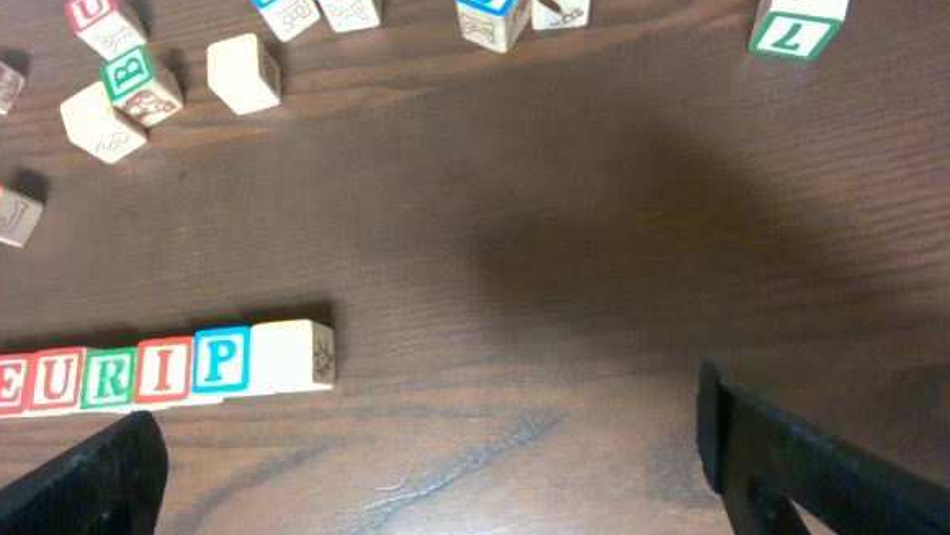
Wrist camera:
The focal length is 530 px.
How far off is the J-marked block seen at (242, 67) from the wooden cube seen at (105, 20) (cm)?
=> Approximately 11.1 centimetres
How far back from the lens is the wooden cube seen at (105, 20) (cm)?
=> Approximately 32.3 centimetres
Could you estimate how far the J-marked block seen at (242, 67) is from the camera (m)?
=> Approximately 0.289 metres
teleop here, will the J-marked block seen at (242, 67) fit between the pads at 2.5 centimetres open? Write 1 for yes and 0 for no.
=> 0
